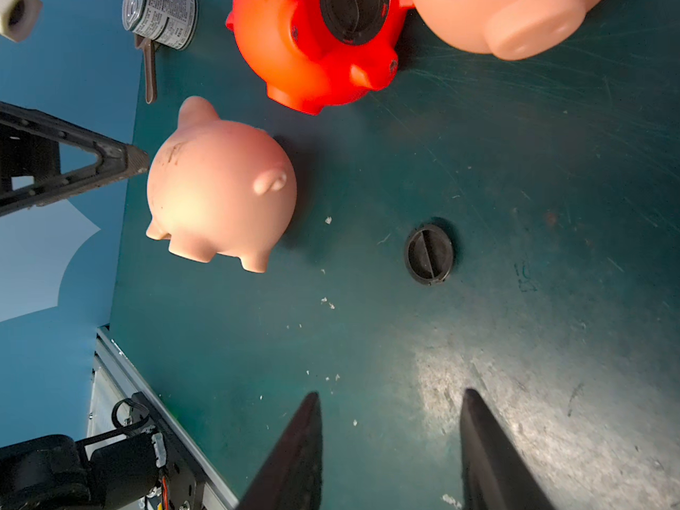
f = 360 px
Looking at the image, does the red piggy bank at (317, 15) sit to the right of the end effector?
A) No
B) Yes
A
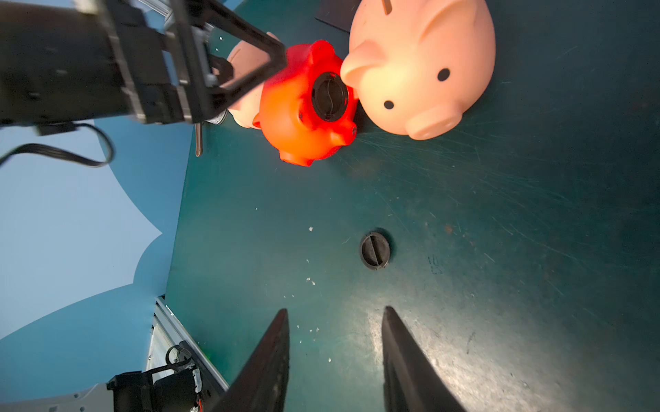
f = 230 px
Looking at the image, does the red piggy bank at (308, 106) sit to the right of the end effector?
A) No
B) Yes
A
